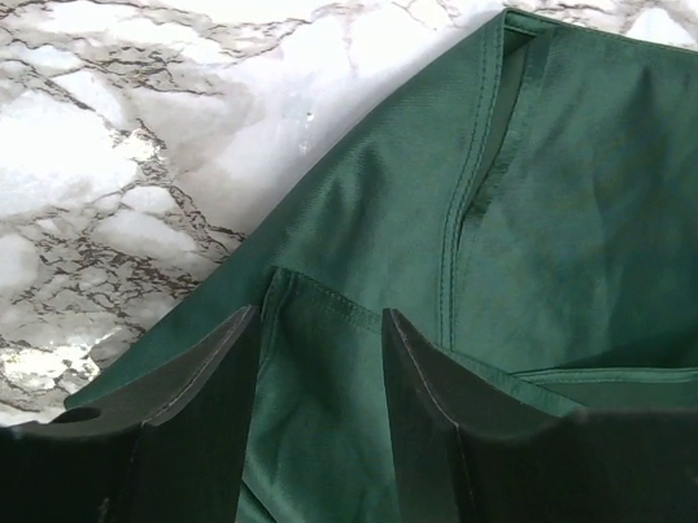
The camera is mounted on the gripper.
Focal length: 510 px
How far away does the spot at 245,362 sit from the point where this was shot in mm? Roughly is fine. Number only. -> 120
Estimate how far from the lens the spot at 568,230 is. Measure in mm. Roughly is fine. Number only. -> 231
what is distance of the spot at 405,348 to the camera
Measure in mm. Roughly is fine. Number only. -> 112
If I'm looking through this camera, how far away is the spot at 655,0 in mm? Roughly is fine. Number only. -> 221
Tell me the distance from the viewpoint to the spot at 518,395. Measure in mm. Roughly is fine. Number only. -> 243
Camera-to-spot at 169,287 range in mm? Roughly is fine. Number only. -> 191
